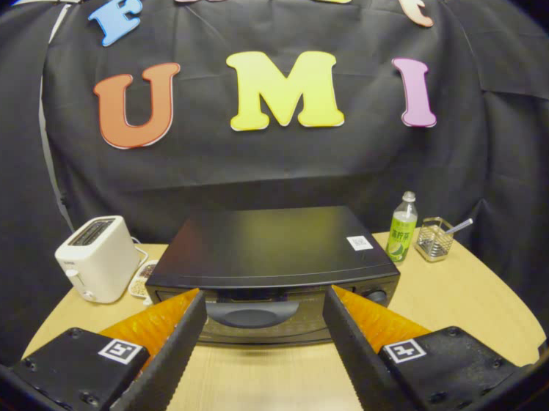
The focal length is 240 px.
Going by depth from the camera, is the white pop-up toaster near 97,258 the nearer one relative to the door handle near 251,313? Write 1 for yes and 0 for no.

0

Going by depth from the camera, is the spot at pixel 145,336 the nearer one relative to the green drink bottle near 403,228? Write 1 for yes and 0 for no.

1

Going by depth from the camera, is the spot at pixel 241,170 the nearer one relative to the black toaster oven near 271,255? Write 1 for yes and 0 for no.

0

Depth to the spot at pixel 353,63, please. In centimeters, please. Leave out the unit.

60.0

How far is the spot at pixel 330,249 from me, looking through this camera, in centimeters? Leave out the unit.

31.7

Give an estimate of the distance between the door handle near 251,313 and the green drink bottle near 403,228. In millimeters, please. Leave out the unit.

404

